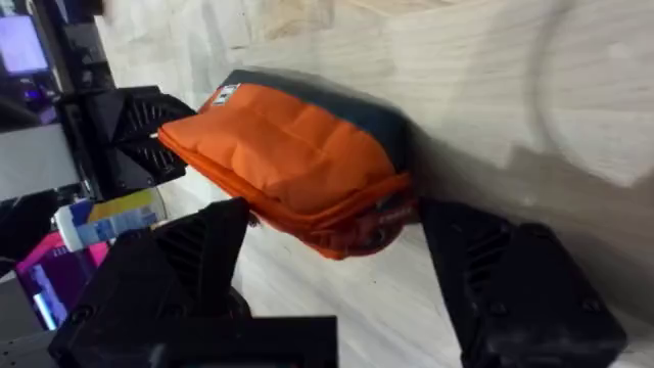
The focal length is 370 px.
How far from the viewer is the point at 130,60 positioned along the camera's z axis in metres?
0.749

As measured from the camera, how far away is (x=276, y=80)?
300mm

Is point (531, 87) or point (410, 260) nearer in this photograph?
point (531, 87)

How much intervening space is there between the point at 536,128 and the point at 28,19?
2.860m

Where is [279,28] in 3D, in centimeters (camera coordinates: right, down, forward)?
(-4.0, -11.5, 28.6)

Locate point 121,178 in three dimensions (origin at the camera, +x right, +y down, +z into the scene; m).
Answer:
(-0.191, 0.000, 0.340)

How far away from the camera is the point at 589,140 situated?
0.142m

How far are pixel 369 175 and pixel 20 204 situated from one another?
39.8cm

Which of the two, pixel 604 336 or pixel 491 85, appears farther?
pixel 491 85

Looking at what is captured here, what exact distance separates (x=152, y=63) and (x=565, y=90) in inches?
24.80

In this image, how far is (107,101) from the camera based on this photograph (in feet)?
1.043

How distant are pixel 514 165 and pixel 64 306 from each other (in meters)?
2.138

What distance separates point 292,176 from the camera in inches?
7.62

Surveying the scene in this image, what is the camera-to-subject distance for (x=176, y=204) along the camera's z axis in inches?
32.39

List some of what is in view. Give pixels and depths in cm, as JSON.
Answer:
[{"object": "orange bag", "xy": [291, 158], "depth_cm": 19.9}, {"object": "light wooden table", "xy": [511, 71], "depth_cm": 15.7}]

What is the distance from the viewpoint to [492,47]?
0.161m

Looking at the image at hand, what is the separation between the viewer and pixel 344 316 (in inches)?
13.67
